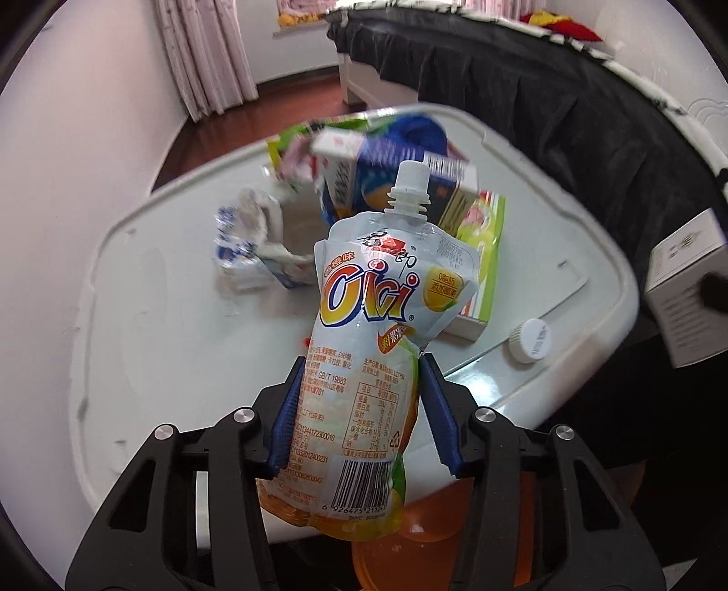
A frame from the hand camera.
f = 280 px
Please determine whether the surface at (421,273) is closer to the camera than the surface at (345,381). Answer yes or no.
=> no
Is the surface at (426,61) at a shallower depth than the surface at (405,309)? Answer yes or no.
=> no
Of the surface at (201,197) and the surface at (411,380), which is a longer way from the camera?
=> the surface at (201,197)
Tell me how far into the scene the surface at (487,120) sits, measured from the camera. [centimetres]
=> 38.4 cm
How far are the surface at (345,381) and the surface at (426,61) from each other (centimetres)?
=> 63.1 cm
